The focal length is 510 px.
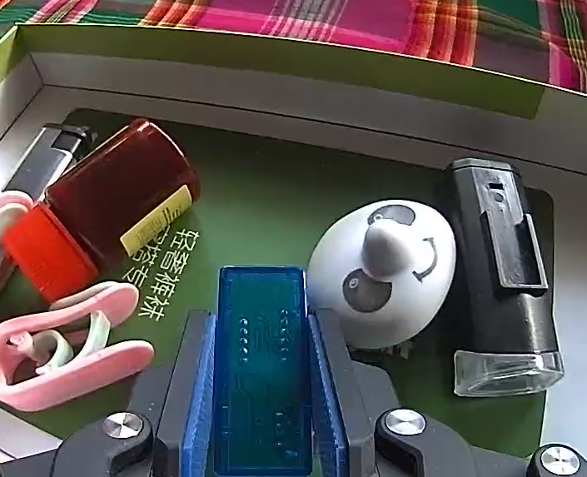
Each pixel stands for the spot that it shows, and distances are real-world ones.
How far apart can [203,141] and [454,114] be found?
0.09 m

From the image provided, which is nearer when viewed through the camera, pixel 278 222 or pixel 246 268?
pixel 246 268

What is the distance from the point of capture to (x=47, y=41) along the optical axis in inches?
7.08

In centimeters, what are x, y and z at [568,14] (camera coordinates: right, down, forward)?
(15.4, -11.9, 23.3)

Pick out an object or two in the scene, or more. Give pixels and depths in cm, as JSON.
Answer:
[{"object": "translucent blue case", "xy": [264, 380], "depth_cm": 11.8}, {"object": "white panda-face gadget", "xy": [385, 276], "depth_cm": 12.4}, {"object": "red cap", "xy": [52, 252], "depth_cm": 12.5}]

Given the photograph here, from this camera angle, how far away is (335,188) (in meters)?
0.17

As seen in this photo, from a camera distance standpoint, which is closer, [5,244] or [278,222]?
[5,244]

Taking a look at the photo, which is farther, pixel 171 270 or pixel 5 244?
pixel 171 270

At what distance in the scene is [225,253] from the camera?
0.504ft

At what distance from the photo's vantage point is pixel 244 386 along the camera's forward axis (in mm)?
118

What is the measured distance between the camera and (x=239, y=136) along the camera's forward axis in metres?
0.18

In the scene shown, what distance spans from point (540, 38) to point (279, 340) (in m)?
0.20

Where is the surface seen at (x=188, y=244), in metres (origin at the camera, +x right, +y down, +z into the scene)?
(-0.032, 0.002, 0.156)

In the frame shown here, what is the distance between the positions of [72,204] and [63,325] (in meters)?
0.03

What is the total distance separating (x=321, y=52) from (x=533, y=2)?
165mm

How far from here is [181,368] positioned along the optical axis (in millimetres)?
97

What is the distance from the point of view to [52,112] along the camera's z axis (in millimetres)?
192

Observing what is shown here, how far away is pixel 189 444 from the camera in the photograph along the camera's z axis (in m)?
0.08
